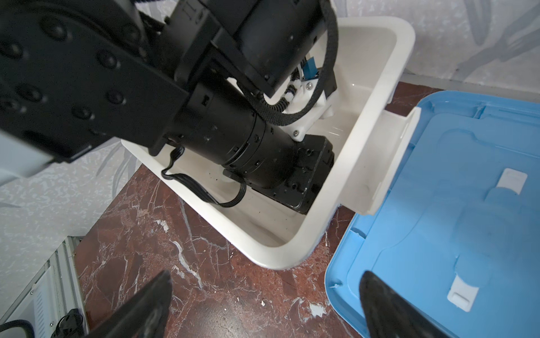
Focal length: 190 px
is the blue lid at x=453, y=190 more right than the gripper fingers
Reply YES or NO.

YES

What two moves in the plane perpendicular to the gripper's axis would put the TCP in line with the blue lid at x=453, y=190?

right by 9.6 in, down by 1.7 in

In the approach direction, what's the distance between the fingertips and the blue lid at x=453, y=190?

roughly 5.5 in

